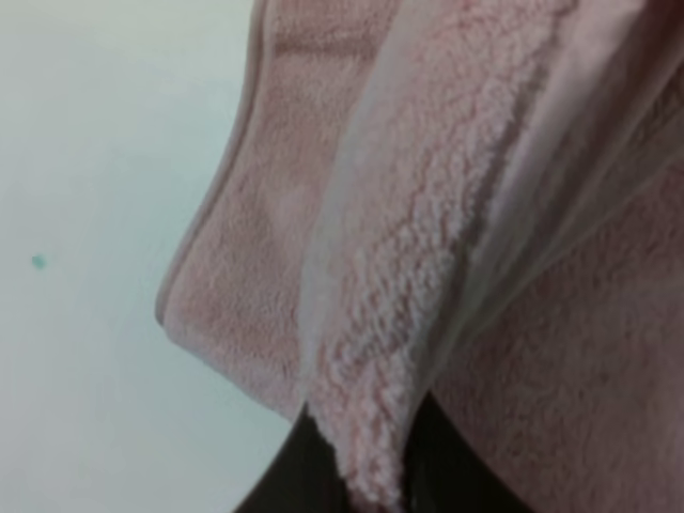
Work out how much farther the surface at (29, 137) lies from the camera than the surface at (253, 280) does. Measure in inches. Digits only.
=> 3.0
